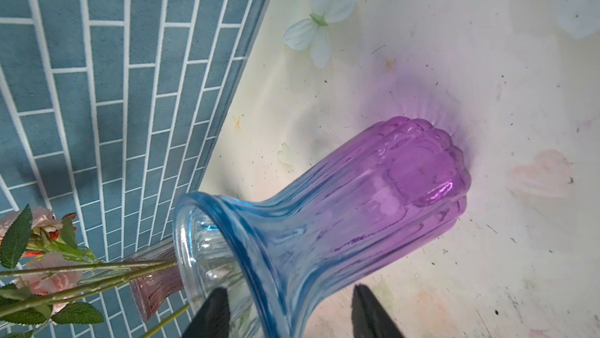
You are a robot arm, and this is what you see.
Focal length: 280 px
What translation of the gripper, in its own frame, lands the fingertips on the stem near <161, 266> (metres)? left 0.187m; down 0.269m; forward 0.238m
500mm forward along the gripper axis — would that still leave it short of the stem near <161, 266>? no
